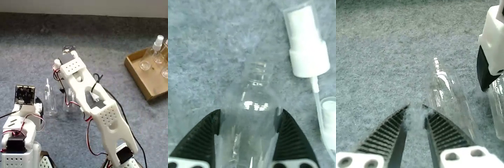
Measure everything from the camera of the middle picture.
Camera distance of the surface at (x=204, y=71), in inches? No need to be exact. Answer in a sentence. Looking through the camera, the surface at (x=204, y=71) is about 5in away.
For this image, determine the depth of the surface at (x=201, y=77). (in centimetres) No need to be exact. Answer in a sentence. The surface at (x=201, y=77) sits 12cm from the camera.
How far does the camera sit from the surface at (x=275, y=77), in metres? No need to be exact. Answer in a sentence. Looking through the camera, the surface at (x=275, y=77) is about 0.12m away.
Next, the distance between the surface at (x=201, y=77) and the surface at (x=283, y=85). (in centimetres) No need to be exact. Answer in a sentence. The actual distance between the surface at (x=201, y=77) and the surface at (x=283, y=85) is close to 6cm.
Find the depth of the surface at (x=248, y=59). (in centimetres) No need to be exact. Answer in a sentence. Relative to the camera, the surface at (x=248, y=59) sits at a depth of 11cm.
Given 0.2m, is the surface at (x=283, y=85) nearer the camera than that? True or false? true
